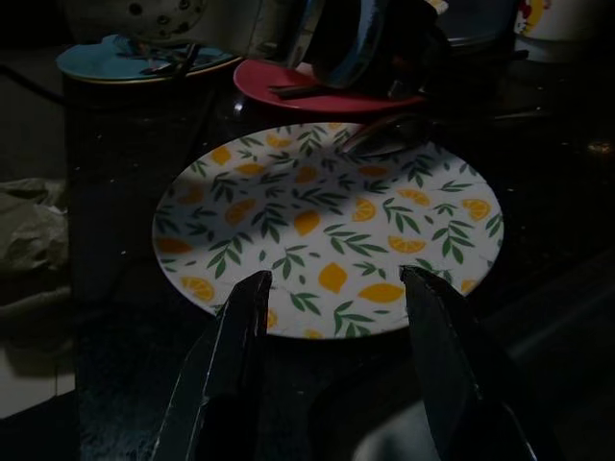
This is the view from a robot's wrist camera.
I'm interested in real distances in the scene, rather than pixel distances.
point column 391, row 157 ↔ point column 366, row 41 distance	86 mm
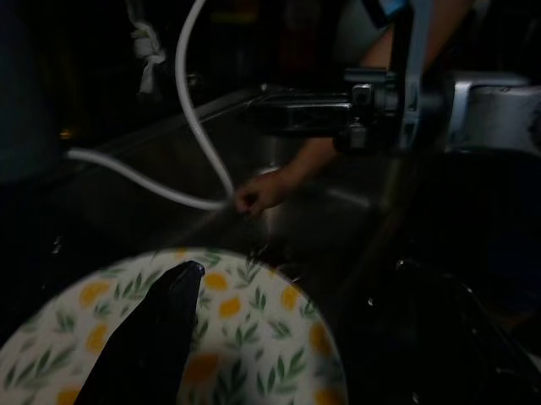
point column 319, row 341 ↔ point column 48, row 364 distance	146 mm
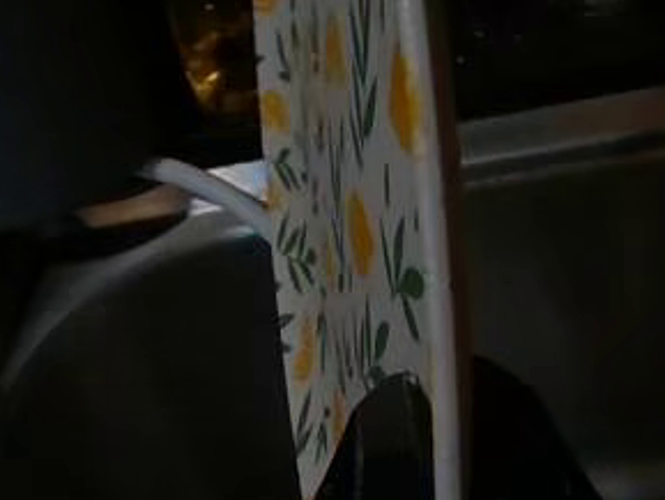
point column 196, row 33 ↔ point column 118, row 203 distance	79 mm
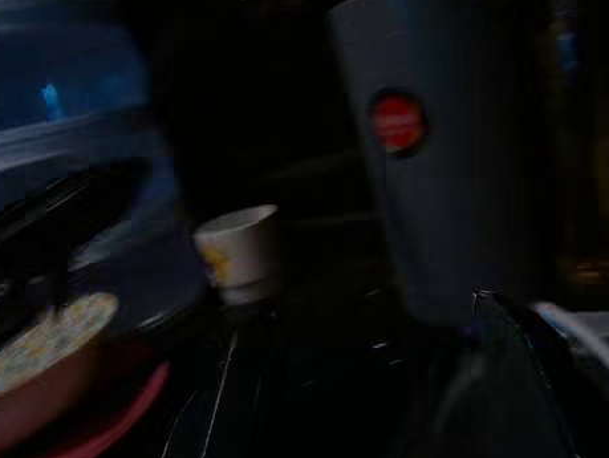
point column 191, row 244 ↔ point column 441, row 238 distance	301 mm
